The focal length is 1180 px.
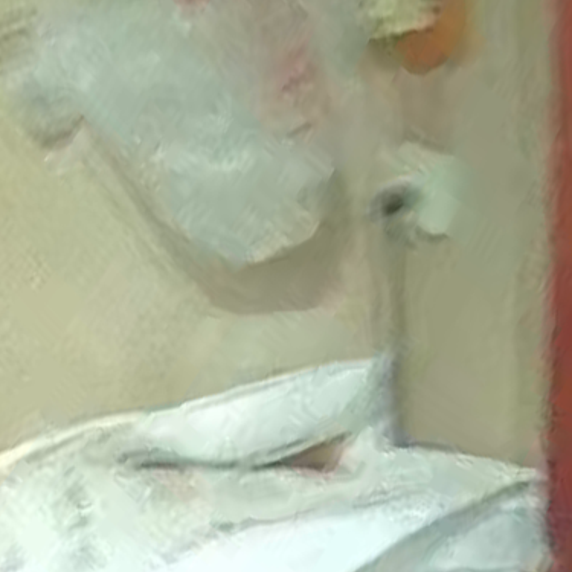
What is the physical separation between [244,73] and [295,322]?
333 mm

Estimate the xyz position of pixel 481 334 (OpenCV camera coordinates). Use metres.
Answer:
(0.239, 0.061, 1.474)

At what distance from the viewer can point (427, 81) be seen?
1.27 metres

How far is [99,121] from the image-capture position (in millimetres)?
1204

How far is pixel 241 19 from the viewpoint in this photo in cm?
117.4

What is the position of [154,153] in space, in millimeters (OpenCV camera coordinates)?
(-136, -137, 1220)

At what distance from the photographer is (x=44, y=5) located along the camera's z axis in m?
1.23

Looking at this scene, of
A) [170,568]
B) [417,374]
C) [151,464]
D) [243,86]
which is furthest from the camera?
[417,374]

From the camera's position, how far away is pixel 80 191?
1267 mm

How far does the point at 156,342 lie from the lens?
140.5 cm

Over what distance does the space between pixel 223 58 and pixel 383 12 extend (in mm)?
180

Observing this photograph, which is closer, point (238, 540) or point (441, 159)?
point (238, 540)

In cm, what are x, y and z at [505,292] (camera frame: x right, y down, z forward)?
(25.9, 0.8, 142.7)

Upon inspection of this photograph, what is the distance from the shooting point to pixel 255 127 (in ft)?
3.83

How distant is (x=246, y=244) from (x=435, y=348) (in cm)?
34.4

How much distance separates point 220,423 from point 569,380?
77.7 centimetres

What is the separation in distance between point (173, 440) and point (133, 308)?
0.16m

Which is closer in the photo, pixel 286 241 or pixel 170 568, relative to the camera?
pixel 170 568

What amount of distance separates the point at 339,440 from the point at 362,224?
256mm

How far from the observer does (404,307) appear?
143.0cm

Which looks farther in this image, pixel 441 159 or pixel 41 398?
pixel 41 398

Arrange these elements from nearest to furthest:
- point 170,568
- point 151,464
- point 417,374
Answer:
point 170,568
point 151,464
point 417,374

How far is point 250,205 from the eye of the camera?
4.040ft
